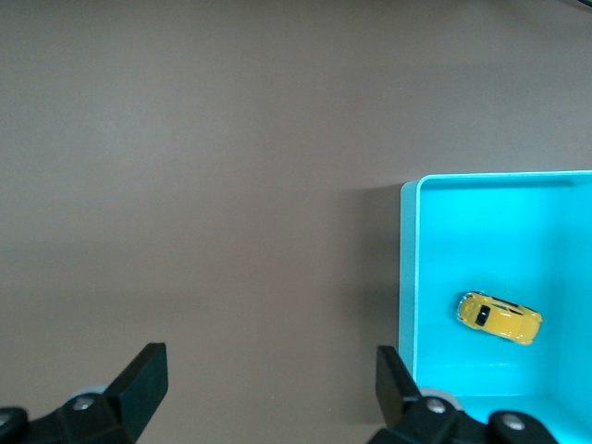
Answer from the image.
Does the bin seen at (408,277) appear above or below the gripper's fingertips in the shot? above
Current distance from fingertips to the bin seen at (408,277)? 27.4 cm
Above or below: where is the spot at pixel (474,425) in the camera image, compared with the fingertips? below
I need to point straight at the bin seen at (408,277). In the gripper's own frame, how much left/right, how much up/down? right: 13.7 cm, down: 2.9 cm
